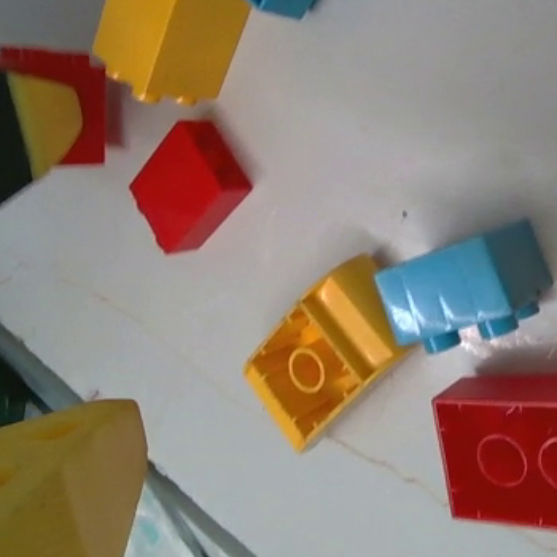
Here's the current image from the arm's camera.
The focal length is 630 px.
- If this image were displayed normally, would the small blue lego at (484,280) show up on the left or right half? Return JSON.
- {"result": "right"}
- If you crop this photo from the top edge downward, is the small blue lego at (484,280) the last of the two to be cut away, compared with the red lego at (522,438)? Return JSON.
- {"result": "no"}
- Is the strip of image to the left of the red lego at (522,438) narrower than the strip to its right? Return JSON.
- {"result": "no"}
